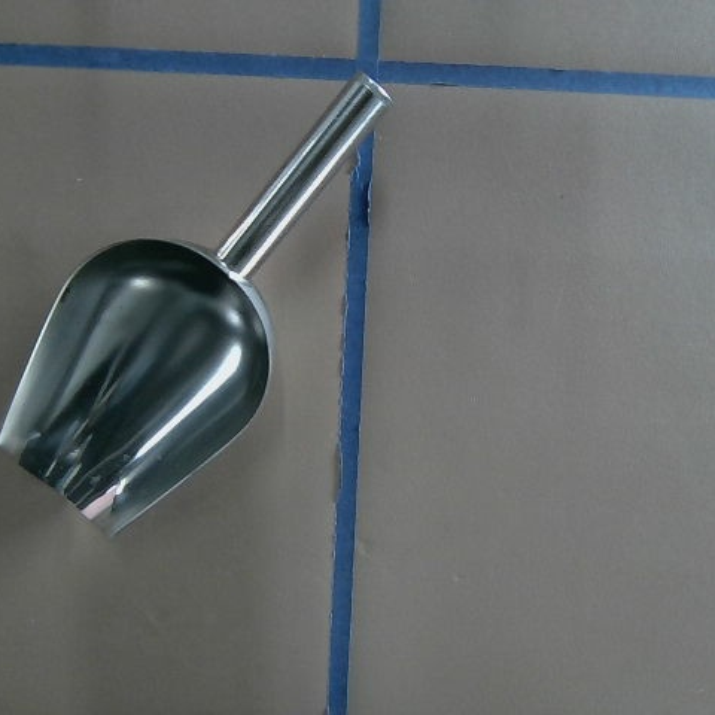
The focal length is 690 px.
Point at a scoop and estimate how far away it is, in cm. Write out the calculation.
Pixel: (142, 382)
Opposite edges: (52, 486), (373, 79)
Apparent size = √((373 - 52)² + (486 - 79)²) = 518 px
Actual size ≈ 23.3 cm
Depth = focal length × actual size / apparent size = 690 × 23.3 / 518 = 31.0 cm
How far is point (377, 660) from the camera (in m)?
0.349
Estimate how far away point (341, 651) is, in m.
0.349
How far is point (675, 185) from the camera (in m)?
0.327
